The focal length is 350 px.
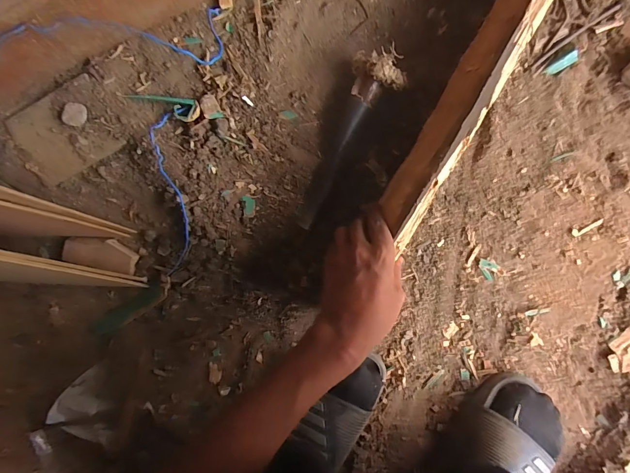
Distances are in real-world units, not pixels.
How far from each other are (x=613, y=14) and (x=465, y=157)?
0.229 metres

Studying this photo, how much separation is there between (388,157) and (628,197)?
0.299 m

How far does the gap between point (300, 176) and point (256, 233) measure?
88 millimetres

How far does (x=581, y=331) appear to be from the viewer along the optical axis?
0.450 metres

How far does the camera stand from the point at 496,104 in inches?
16.51

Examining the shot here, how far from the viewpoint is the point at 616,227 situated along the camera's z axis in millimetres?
428

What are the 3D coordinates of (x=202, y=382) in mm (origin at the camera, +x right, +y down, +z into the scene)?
(-150, 195, 464)

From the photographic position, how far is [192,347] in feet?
1.469

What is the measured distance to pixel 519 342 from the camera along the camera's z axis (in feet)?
1.467

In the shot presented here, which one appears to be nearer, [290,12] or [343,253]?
[343,253]

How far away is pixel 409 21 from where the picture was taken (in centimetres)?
41.0

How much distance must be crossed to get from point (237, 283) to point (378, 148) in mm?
242

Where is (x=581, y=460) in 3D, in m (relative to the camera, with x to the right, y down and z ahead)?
(0.350, 0.294, 0.457)

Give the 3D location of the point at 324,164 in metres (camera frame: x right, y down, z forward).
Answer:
(0.012, -0.087, 0.420)

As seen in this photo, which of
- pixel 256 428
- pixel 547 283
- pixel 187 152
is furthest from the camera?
pixel 547 283

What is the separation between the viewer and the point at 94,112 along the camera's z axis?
0.391m

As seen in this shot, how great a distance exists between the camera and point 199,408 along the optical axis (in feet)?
1.525

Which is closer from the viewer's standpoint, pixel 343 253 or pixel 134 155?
pixel 343 253

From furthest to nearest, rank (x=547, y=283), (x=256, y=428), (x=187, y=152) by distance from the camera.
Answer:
(x=547, y=283) → (x=187, y=152) → (x=256, y=428)

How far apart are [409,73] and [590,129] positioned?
232 mm

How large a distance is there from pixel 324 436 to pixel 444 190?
1.064 ft

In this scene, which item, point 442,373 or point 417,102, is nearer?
point 417,102

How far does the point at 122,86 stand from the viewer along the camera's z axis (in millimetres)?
395
